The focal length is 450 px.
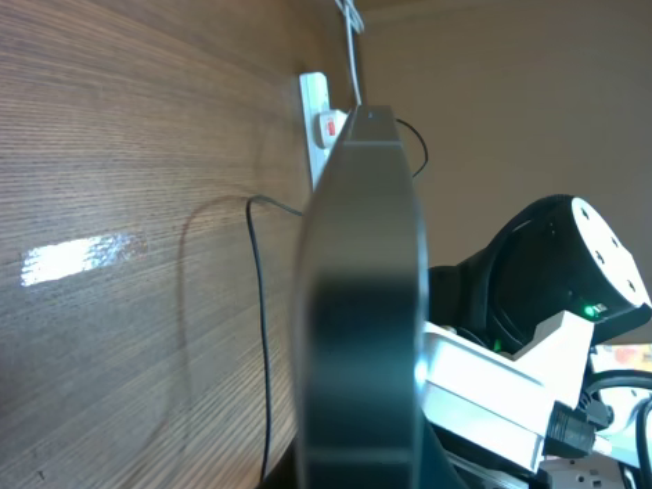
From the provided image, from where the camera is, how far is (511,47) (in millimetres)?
865

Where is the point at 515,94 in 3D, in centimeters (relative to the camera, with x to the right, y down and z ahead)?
(38.6, -30.4, 87.8)

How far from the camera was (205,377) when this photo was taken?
0.362m

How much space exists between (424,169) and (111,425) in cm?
80.5

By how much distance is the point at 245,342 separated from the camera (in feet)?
1.392

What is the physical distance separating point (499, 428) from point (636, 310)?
119mm

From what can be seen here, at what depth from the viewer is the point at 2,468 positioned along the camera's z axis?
216 mm

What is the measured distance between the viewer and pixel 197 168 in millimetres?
375

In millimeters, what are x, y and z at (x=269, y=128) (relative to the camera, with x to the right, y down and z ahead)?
(-62, -129, 507)

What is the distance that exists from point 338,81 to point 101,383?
655 millimetres

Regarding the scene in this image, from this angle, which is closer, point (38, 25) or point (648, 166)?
point (38, 25)

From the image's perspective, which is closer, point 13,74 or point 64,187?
point 13,74

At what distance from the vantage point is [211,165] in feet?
1.295

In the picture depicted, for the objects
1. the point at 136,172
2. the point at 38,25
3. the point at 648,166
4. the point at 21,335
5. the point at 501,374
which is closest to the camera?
the point at 501,374

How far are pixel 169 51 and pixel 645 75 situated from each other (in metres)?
0.881

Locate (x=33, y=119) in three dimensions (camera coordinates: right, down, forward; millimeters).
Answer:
(-150, -64, 245)

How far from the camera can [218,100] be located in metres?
0.413

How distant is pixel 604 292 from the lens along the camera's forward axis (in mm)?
174

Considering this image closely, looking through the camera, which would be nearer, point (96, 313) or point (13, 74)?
point (13, 74)

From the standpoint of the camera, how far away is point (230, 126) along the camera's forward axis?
1.411 ft

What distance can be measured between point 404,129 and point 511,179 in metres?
0.248

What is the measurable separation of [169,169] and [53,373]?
159 millimetres

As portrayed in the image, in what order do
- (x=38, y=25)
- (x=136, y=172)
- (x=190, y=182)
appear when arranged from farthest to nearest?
(x=190, y=182) > (x=136, y=172) > (x=38, y=25)
